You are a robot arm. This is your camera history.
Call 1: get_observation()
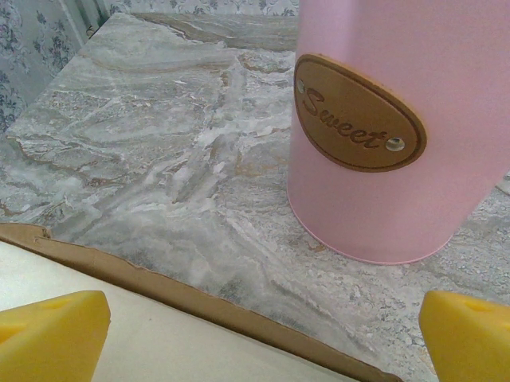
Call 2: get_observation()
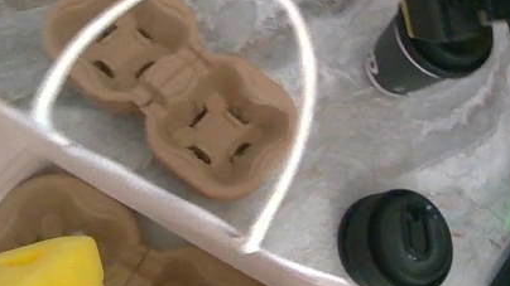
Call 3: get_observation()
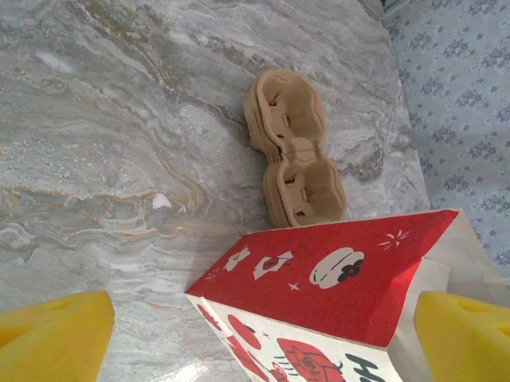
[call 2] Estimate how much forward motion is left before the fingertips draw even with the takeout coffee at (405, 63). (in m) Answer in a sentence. The axial distance from the jaws to the takeout coffee at (405, 63) is 0.324m.
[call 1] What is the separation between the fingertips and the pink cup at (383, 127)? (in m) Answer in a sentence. The pink cup at (383, 127) is located 0.069m from the end effector's fingertips.
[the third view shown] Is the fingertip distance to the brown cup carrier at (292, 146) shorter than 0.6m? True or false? True.
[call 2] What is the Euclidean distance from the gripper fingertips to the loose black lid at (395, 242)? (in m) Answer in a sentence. From the end effector fingertips to the loose black lid at (395, 242) it is 0.336m.
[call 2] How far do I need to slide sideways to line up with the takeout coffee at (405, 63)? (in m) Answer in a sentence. For the fingers to line up with the takeout coffee at (405, 63), the hand should shift 0.082m right.
